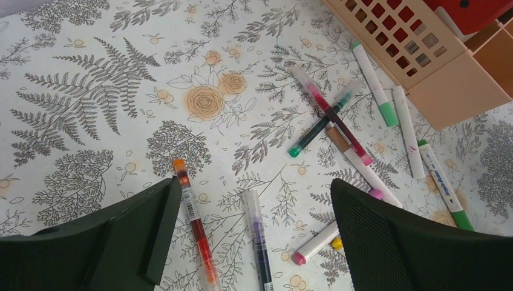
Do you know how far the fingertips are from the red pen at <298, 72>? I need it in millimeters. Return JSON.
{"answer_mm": 200}
